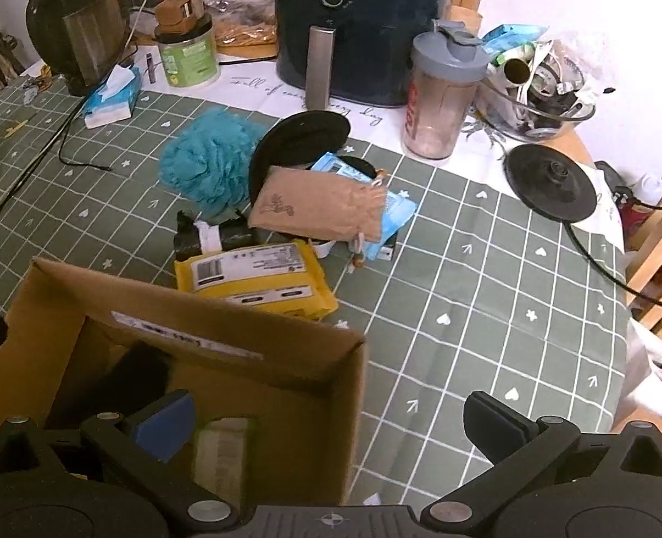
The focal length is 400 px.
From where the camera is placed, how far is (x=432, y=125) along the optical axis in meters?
0.48

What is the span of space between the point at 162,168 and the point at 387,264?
28.4 cm

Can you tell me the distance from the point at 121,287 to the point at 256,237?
0.653 feet

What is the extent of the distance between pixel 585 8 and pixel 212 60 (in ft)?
2.29

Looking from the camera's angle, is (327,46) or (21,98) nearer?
(327,46)

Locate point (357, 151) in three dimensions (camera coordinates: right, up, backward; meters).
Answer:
(0.037, 0.161, -0.550)

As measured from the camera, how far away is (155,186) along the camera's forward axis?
51.3 cm

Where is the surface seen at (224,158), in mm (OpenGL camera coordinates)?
(-116, 122, -430)

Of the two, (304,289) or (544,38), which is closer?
(304,289)

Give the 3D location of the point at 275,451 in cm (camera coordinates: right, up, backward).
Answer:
(-5.0, -16.2, -34.1)

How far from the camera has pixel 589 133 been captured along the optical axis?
0.75m

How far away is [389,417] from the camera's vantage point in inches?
14.38

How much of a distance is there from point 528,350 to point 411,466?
17.8 centimetres

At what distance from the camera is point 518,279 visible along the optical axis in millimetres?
448

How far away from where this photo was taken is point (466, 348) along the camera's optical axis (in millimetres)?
402

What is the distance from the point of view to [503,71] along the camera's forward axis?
405 mm

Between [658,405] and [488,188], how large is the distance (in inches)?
15.70

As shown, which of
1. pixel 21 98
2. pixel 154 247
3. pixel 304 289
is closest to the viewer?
pixel 304 289

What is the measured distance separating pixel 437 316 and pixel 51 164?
0.62 meters

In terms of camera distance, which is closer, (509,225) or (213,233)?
(213,233)

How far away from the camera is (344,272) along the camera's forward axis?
446 millimetres

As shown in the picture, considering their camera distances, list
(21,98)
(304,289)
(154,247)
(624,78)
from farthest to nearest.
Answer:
(21,98), (624,78), (154,247), (304,289)

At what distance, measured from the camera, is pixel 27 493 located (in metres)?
0.04
